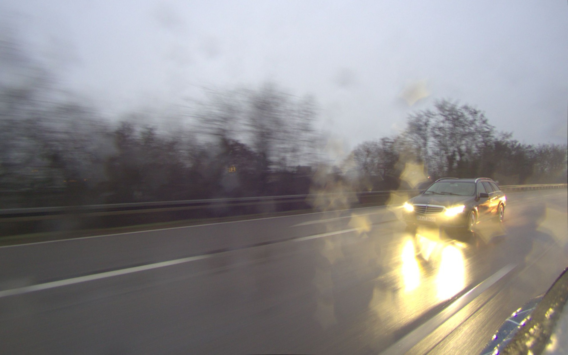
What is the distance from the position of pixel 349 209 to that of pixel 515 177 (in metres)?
40.9

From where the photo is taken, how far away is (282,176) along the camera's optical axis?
60.9 feet

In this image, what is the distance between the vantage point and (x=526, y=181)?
43.5 m

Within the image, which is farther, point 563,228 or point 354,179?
point 354,179

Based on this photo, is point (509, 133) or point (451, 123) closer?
point (451, 123)

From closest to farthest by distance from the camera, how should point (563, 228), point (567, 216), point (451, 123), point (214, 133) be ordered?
point (563, 228) < point (567, 216) < point (214, 133) < point (451, 123)

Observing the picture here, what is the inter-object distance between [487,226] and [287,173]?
968 centimetres

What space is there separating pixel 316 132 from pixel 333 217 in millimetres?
7179

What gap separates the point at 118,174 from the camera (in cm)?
1137

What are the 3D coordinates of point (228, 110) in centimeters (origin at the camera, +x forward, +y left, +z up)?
(1338, 236, 280)

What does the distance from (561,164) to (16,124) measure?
84917 millimetres

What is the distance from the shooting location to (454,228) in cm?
819

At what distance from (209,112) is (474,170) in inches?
1217

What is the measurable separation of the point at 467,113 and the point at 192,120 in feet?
99.0

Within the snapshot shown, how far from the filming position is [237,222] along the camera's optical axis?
31.6ft

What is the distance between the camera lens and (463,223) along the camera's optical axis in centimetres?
788

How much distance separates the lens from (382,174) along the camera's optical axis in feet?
84.6

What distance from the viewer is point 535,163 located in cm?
4648

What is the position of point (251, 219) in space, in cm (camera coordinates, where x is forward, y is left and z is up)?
(1010, 99, -151)

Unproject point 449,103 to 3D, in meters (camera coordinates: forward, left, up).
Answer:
(30.51, -17.55, 7.06)

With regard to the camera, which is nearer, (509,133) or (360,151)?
(509,133)

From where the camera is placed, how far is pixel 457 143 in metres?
33.7

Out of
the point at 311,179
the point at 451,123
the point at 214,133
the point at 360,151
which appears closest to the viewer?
the point at 214,133
